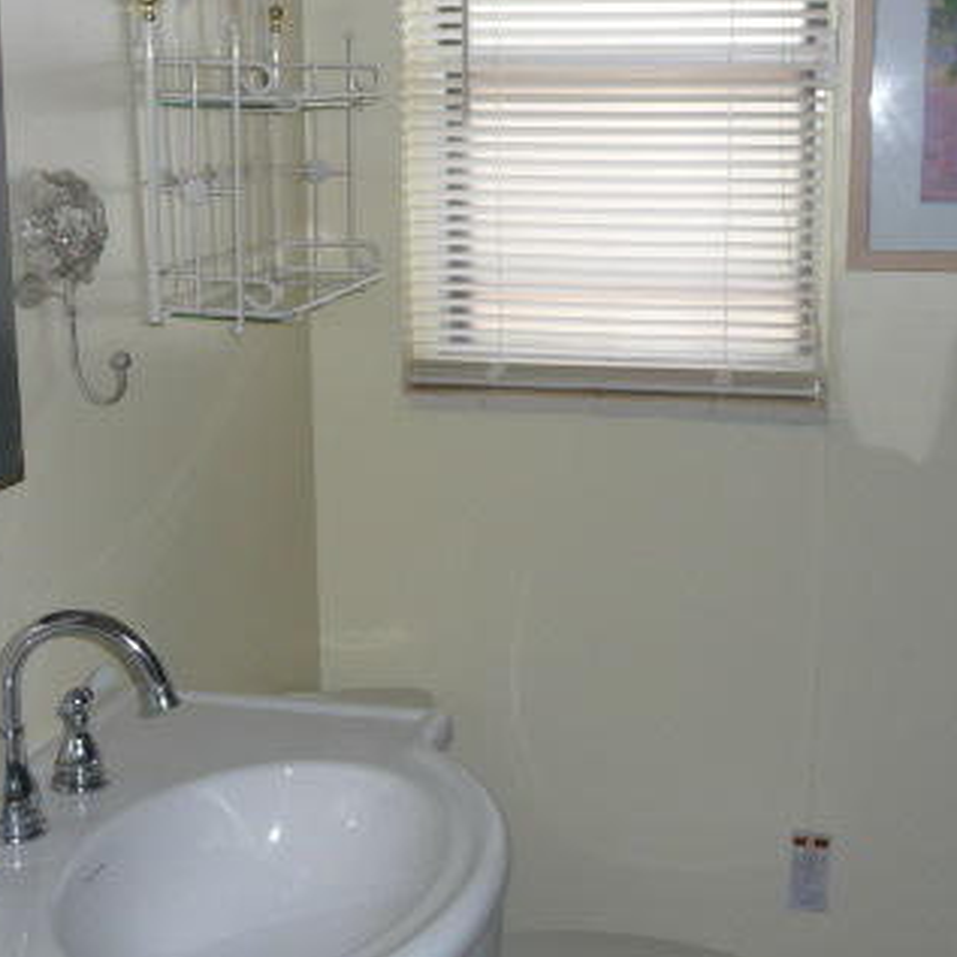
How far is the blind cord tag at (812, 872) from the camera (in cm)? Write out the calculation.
Edge pixels: (812, 832), (806, 912)
True size ≈ 11.2 cm
Apparent size = √((812 − 806)² + (912 − 832)²) = 80 px
Focal length ≈ 1560 px
Distance from the camera = focal length × true size ÷ apparent size = 1560 × 11.2 ÷ 80 = 218.4 cm
